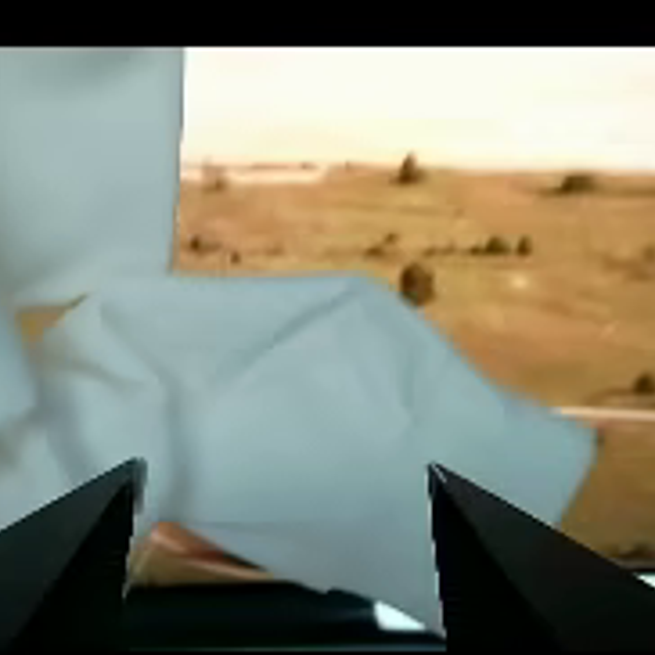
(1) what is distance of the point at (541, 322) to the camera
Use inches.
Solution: about 11.1 inches
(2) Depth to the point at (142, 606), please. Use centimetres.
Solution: about 30.9 centimetres
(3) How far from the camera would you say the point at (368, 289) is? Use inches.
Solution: about 11.3 inches
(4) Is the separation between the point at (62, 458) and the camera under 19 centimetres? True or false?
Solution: false
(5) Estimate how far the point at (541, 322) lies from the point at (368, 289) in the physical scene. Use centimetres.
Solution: about 5.9 centimetres
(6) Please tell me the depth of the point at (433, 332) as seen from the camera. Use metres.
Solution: about 0.286 metres
